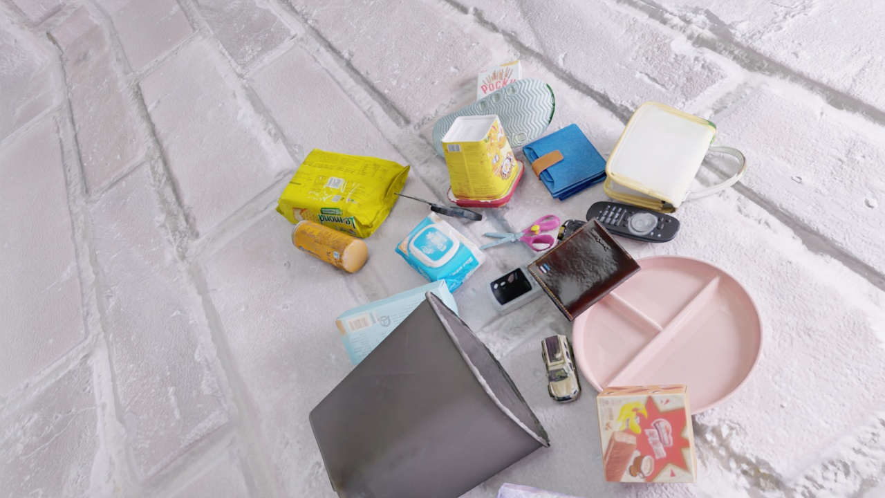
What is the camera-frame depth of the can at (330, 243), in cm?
111.5
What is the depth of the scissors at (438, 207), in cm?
106.5
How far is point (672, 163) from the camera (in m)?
0.91
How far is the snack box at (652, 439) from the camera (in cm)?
70.6
